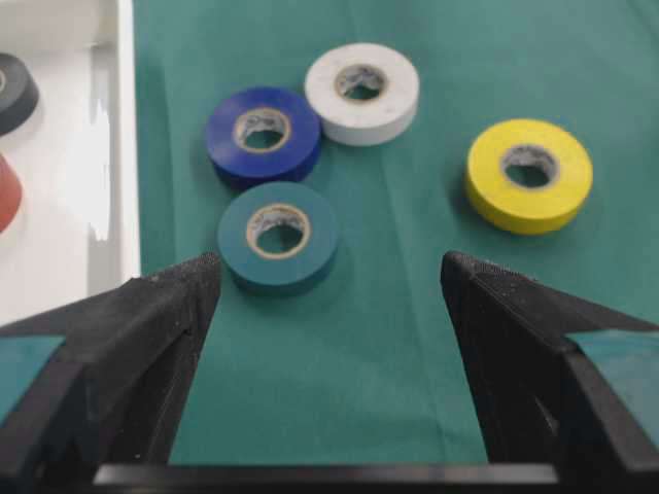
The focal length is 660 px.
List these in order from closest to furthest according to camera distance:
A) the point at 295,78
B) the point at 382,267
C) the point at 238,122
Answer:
the point at 382,267
the point at 238,122
the point at 295,78

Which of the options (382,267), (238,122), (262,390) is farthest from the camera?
(238,122)

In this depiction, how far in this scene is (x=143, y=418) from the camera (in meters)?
0.129

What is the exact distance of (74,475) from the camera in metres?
0.088

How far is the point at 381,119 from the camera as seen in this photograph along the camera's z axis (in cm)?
42.2

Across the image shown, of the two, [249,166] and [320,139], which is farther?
[320,139]

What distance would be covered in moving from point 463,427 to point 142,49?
0.348 m

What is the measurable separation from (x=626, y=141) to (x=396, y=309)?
19.6cm

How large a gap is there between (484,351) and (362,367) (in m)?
0.224

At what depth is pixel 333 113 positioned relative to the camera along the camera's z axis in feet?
1.400

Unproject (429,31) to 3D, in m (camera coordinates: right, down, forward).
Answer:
(0.082, -0.157, 0.487)

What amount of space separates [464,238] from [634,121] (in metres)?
0.150

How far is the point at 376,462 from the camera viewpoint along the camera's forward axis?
1.092ft

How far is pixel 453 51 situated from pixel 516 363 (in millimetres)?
395

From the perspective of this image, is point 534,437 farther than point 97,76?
No

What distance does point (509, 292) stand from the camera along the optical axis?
0.127 metres

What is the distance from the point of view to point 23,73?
447 millimetres

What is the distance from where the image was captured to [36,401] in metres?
0.089

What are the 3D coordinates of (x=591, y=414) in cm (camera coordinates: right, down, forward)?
(3.8, 2.4, 9.1)

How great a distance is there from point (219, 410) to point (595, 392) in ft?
0.929

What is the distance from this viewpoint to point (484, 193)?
391mm

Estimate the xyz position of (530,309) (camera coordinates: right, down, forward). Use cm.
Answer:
(3.8, 1.2, 11.7)
